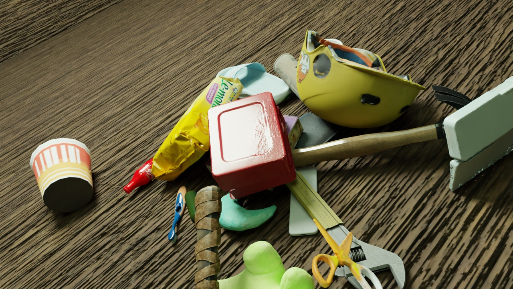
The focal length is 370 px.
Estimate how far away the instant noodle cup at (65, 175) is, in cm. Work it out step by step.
Opposite edges: (61, 138), (61, 212)
Real size ≈ 16.1 cm
Apparent size = 212 - 138 = 74 px
Depth = focal length × real size / apparent size = 370 × 16.1 / 74 = 80.5 cm
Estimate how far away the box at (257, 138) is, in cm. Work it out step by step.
Opposite edges: (235, 100), (260, 191)
Real size ≈ 16.1 cm
Apparent size = √((260 - 235)² + (191 - 100)²) = 94 px
Depth = focal length × real size / apparent size = 370 × 16.1 / 94 = 63.4 cm
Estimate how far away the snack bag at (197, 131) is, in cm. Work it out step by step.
Opposite edges: (234, 78), (161, 180)
Real size ≈ 26.0 cm
Apparent size = √((234 - 161)² + (180 - 78)²) = 125 px
Depth = focal length × real size / apparent size = 370 × 26.0 / 125 = 77.0 cm
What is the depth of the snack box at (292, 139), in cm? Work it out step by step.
Opposite edges: (209, 171), (298, 118)
Real size ≈ 19.9 cm
Apparent size = √((298 - 209)² + (171 - 118)²) = 104 px
Depth = focal length × real size / apparent size = 370 × 19.9 / 104 = 70.8 cm
